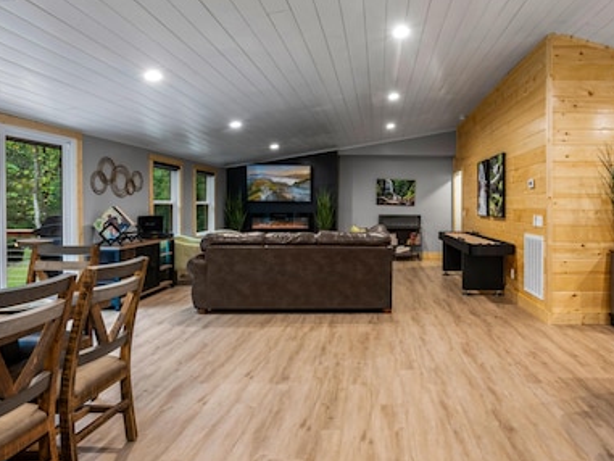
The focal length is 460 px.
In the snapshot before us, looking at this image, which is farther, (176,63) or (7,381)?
(176,63)

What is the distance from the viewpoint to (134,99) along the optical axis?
4672 mm

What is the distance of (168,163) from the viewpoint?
27.2 feet

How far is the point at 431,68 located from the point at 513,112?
53.4 inches

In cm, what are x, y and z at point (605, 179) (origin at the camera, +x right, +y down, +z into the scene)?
(302, -52, 423)

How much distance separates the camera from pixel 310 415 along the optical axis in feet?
8.80

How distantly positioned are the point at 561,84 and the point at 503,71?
55.1 inches

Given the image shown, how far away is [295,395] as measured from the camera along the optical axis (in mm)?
2967

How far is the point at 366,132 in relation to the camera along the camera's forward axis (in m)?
8.99

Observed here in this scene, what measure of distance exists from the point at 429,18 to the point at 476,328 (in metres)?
2.90

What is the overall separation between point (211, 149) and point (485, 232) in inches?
190

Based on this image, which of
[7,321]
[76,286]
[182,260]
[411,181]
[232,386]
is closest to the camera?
[7,321]

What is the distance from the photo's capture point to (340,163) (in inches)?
434

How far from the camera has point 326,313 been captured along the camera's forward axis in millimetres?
5184

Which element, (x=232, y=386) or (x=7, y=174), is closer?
(x=232, y=386)

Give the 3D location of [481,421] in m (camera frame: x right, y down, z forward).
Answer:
(0.98, 1.07, 2.44)

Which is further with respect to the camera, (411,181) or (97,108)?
(411,181)

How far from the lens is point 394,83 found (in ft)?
17.8

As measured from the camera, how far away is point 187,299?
6329 millimetres

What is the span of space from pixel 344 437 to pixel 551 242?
3.15 meters

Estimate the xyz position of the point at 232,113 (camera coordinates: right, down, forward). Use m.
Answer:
(-0.86, -1.42, 5.79)

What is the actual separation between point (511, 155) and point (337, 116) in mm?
2734

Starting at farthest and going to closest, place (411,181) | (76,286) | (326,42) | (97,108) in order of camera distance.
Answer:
(411,181)
(97,108)
(326,42)
(76,286)
